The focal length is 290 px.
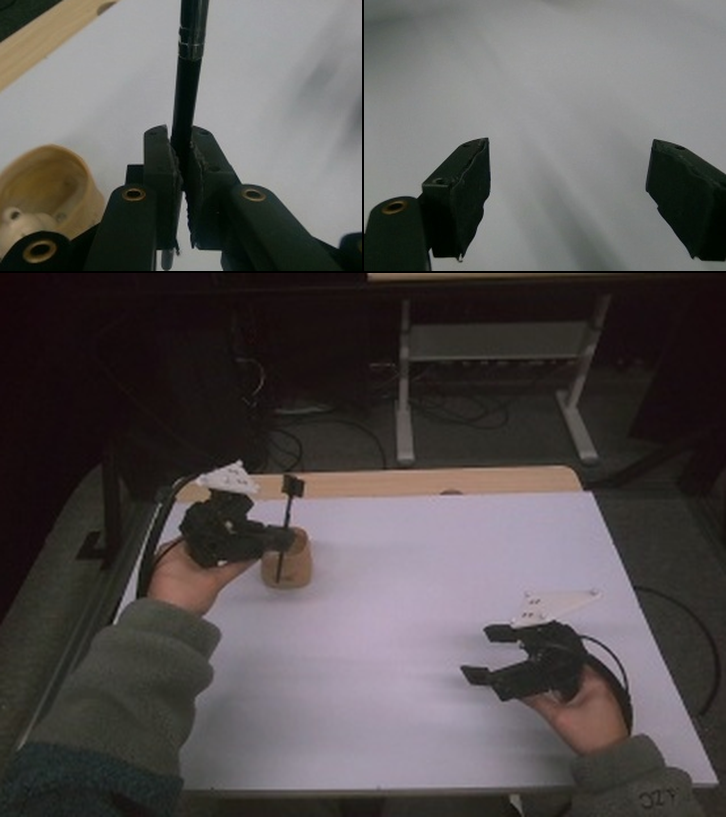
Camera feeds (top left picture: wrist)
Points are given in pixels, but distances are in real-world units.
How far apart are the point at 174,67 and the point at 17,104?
0.199 metres

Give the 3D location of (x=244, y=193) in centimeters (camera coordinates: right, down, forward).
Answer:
(1.6, 1.5, 7.5)

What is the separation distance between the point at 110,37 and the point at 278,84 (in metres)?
0.232

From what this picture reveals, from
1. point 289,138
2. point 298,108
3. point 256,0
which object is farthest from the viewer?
point 256,0

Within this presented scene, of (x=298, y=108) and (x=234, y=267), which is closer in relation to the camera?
(x=234, y=267)

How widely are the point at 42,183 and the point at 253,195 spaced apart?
0.689 feet

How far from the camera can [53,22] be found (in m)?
0.424

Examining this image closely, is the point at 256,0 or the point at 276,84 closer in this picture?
the point at 276,84

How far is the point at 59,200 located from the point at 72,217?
0.062 m

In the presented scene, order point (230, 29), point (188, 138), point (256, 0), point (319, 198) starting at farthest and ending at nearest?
point (256, 0) → point (230, 29) → point (319, 198) → point (188, 138)

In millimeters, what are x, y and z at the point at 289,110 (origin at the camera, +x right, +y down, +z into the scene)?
(126, -30, 351)

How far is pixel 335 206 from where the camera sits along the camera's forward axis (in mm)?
297

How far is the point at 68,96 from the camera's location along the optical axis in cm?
33.1

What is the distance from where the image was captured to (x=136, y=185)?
7.6 cm

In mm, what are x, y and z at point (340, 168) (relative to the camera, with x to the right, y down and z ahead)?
(167, 34, 319)

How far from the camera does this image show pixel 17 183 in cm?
21.5

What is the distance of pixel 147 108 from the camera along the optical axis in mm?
333

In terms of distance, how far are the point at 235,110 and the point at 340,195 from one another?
0.137 metres

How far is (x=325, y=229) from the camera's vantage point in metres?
0.284

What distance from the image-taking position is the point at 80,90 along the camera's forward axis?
1.103 ft

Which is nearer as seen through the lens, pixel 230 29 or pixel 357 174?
pixel 357 174

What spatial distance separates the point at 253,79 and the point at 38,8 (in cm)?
146.7

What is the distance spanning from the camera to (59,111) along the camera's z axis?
1.045ft
